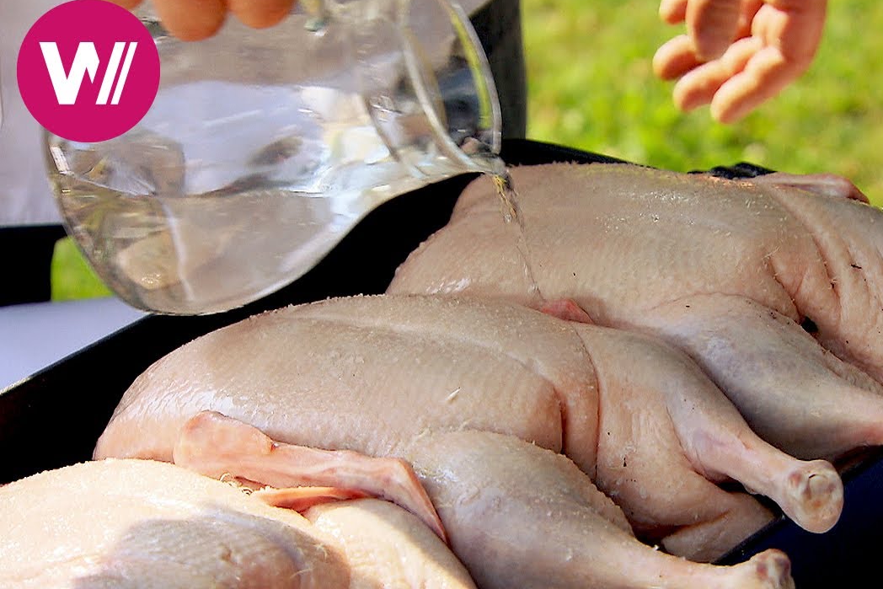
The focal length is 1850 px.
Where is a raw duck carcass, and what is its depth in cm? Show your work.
Position in the image: (494, 393)
Edge pixels: (160, 361), (834, 469)
Span in the image = sqrt((834 - 160)**2 + (469 - 361)**2) = 683 px
Actual span ~ 36.0 cm
Depth = focal length * actual span / span in the image = 1850 * 36.0 / 683 = 97.5 cm
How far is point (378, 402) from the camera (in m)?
0.949
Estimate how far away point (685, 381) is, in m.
0.983
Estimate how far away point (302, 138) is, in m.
0.946
